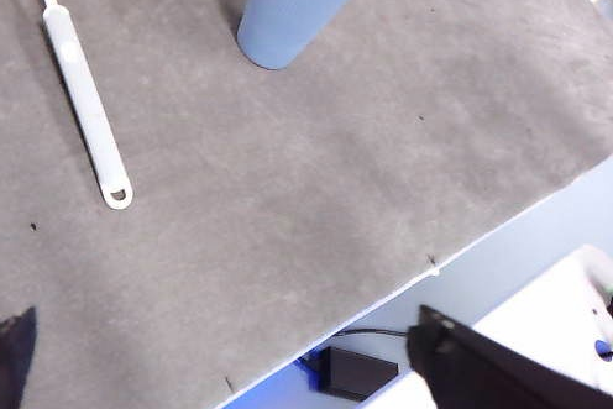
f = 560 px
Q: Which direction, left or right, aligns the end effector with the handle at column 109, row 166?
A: Left.
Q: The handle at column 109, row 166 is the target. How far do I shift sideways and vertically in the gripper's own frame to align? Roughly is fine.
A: Left: 8 centimeters / down: 3 centimeters.
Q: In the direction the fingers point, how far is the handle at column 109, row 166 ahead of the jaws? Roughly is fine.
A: ~25 centimeters.
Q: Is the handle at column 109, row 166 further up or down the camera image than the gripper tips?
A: Up.
